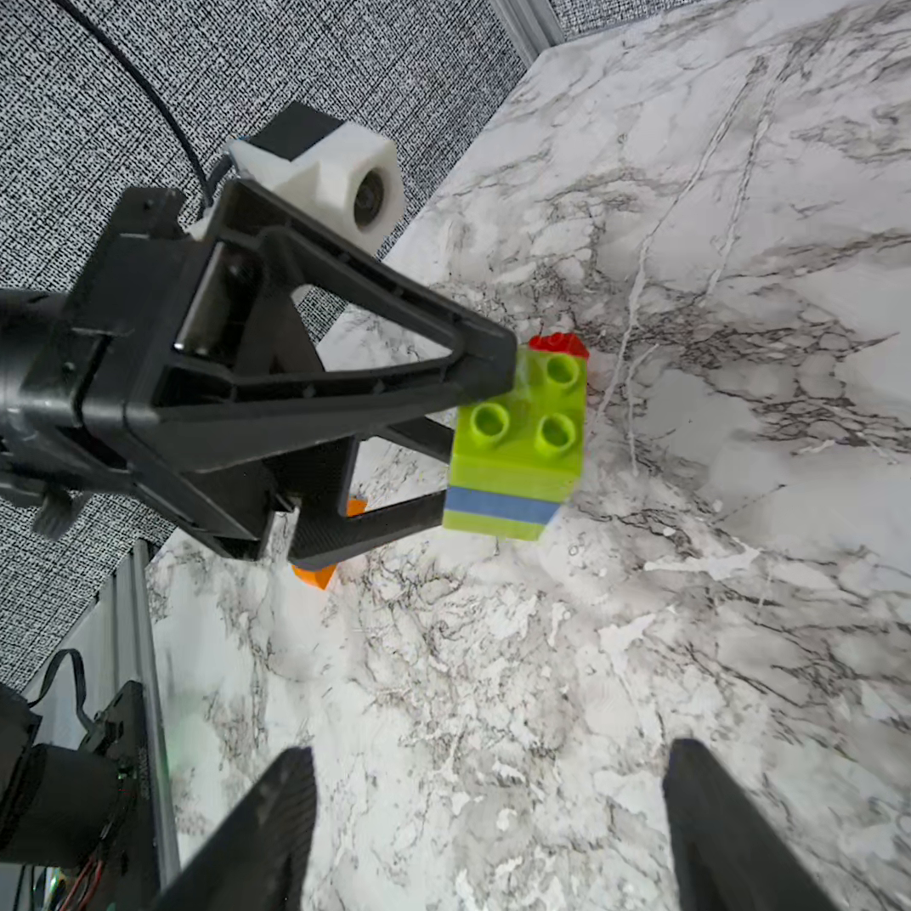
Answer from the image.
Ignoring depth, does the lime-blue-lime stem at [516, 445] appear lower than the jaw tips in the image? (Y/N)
N
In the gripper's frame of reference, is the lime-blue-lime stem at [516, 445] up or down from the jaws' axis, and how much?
0.027 meters up
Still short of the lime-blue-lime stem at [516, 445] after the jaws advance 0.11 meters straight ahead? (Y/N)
N
